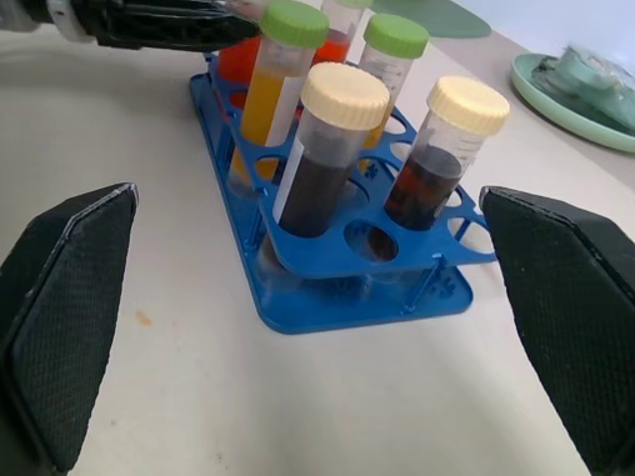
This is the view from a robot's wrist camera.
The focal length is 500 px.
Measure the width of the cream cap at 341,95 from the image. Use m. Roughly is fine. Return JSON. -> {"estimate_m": 0.03}
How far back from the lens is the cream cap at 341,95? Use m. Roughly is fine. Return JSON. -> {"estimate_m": 0.18}
